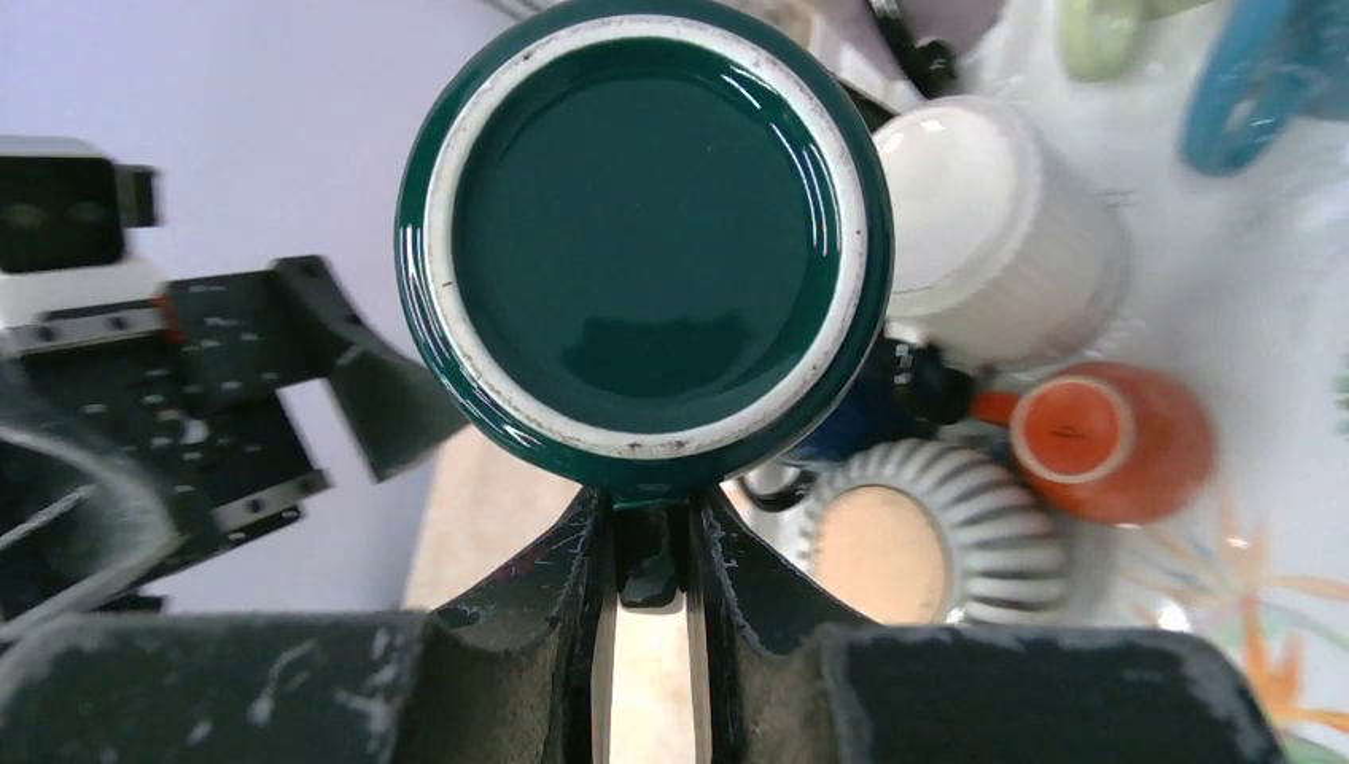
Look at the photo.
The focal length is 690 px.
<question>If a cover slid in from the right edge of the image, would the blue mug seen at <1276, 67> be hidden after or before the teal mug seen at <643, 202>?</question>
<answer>Before.</answer>
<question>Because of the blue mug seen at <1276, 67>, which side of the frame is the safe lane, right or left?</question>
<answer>Left.</answer>
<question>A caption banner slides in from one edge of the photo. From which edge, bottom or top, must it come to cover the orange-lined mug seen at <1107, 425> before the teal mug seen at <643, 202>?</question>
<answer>Bottom.</answer>
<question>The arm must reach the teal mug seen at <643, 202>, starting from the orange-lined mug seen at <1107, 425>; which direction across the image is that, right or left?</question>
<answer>Left.</answer>
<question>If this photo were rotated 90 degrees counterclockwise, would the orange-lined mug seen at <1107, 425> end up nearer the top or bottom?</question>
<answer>Top.</answer>
